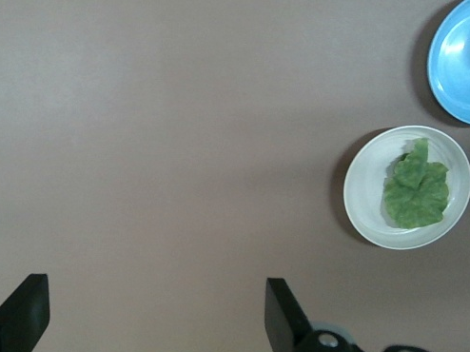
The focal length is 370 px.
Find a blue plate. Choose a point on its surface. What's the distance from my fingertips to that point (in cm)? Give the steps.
Where the fingertips would meet: at (157, 295), depth ≈ 16.4 cm
Blue plate: at (456, 49), depth ≈ 54.8 cm
Forward = object depth - fingertip depth = 54.8 - 16.4 = 38.4 cm
Right of the fingertips ≈ 42.3 cm
Down from the fingertips ≈ -22.2 cm
Total distance = sqrt(forward^2 + right^2 + down^2) = sqrt(38.4^2 + 42.3^2 + (-22.2)^2) = 61.3 cm
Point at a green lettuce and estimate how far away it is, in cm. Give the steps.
Position in the image: (416, 194)
Edges: (416, 140), (416, 226)
Span in the image = 226 - 140 = 86 px
Real span ≈ 14.1 cm
Distance from the camera = focal length * real span / span in the image = 370 * 14.1 / 86 = 60.7 cm
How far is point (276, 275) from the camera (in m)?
0.618
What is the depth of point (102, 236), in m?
0.605
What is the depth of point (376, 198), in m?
0.588
